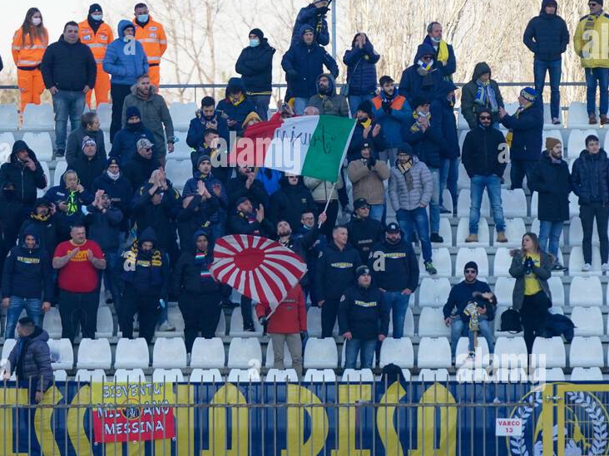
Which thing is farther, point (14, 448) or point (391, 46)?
point (391, 46)

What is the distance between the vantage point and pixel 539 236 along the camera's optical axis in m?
21.8

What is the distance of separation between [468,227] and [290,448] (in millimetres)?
5158

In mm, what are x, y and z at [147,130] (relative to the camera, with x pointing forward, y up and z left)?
(21759, 1237, 1993)

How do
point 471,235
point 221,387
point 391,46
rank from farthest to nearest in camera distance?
point 391,46 > point 471,235 > point 221,387

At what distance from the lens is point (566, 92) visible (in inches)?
1663

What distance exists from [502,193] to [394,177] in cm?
201

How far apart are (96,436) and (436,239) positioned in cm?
590

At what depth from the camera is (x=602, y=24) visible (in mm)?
22571

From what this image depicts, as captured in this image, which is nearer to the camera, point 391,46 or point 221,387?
point 221,387

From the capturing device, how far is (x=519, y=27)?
47304mm

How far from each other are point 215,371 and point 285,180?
3195mm

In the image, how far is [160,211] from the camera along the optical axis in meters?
20.4

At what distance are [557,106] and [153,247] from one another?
655 cm

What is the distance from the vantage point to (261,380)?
18.7 metres

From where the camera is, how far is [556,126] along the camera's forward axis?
77.2 feet

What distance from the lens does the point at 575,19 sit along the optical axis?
153 feet

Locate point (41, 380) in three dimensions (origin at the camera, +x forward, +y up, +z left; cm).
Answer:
(1768, -157, 272)

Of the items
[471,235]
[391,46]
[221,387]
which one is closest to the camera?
[221,387]

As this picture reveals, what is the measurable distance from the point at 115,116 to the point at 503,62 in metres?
26.4

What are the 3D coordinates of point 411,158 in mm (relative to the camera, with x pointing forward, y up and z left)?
(21221, 863, -1319)

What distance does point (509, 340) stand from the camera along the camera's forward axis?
2006 cm

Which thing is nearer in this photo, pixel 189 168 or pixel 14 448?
pixel 14 448
